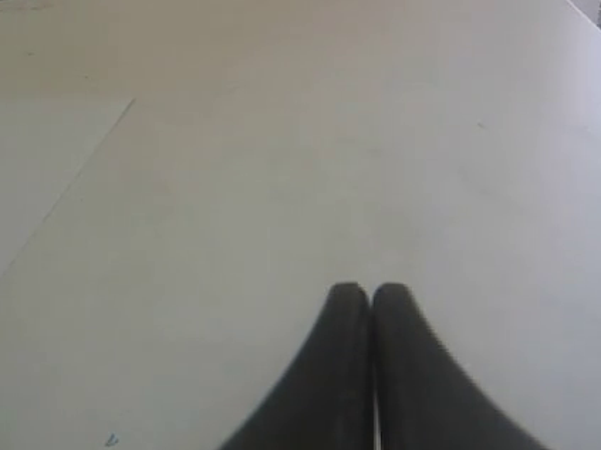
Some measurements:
Measured from the camera, point (489, 439) is 7.4 cm away.
Relative to the camera, point (597, 274) sits at a depth of 32.2 cm.
The image puts point (476, 163) at a depth of 39.5 cm.
When point (532, 155) and point (523, 54) are compared by camera distance, the farther is point (523, 54).
Taking depth into account, point (532, 155) and point (243, 117) are 18.9 cm apart.
By my estimate, point (243, 117) is 46.7 cm from the camera.
By my estimate, point (388, 9) is 56.4 cm from the camera.
